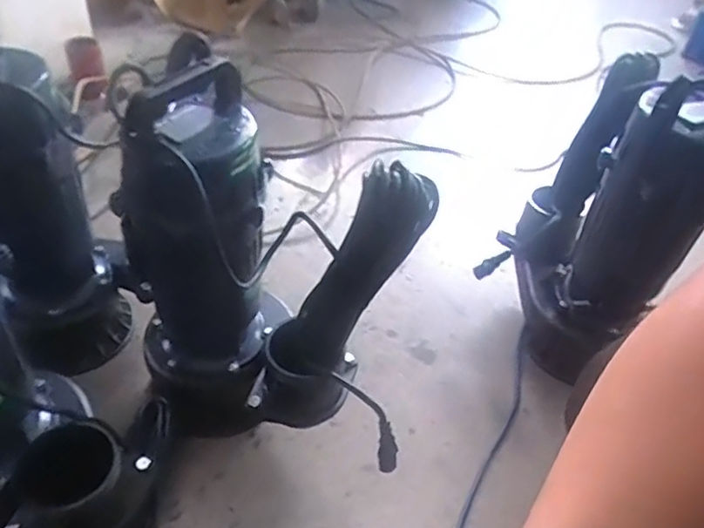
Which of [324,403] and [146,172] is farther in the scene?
[324,403]

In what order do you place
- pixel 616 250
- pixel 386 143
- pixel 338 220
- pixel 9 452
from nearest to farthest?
pixel 9 452, pixel 616 250, pixel 338 220, pixel 386 143

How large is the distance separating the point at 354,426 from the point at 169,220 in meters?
0.42

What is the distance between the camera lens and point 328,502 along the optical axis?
77.2cm

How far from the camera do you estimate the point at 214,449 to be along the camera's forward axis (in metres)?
0.81

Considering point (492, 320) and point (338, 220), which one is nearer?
point (492, 320)

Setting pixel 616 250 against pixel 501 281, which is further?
pixel 501 281

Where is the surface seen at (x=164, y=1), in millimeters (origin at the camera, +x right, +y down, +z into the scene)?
(-534, -747, 1701)

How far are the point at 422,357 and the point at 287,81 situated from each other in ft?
3.55

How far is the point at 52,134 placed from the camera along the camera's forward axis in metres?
0.67

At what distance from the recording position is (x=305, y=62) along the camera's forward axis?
1.69 m

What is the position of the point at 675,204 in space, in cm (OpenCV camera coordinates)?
(38.6, -7.1, 71.3)

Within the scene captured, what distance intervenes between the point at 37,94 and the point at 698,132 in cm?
72.5

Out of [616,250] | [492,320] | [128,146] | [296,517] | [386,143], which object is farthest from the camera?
[386,143]

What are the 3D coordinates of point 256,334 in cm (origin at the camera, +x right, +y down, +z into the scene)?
(-13.4, 9.8, 83.9)

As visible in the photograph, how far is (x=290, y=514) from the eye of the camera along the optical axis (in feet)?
2.48

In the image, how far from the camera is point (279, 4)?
2002 millimetres

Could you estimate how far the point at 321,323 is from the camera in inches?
28.56

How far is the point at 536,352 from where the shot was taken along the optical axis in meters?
0.94

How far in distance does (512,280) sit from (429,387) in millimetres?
294

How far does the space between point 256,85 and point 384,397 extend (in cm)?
130.3

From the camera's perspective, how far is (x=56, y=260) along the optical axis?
2.579 ft

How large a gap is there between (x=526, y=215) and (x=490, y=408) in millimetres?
309
